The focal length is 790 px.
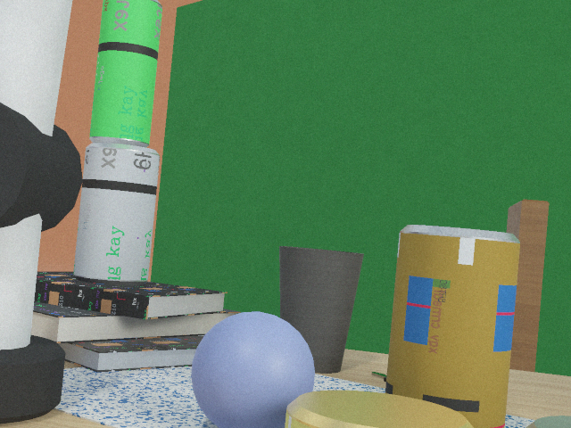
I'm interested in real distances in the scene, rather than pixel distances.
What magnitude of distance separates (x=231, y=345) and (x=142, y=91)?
35.1 cm

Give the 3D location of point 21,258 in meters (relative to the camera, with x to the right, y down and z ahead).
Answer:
(-0.142, 0.024, 0.423)

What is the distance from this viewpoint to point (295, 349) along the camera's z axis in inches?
16.09

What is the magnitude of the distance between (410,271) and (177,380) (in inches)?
8.40

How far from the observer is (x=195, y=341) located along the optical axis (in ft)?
2.14

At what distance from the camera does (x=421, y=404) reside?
0.38 metres

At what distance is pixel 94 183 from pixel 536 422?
0.44 metres

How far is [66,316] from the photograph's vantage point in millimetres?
583

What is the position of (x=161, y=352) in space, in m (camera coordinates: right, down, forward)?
(-0.095, 0.106, 0.601)

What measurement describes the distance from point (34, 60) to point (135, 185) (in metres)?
0.27

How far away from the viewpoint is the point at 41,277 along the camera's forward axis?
683 millimetres

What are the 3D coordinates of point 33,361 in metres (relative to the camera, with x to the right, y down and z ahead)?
(-0.132, 0.077, 0.410)

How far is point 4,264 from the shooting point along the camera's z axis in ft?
1.36

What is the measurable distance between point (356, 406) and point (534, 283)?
53.84 inches

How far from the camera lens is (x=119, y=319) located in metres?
0.62

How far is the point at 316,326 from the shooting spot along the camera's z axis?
64.6cm

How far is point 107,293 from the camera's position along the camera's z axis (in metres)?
0.62
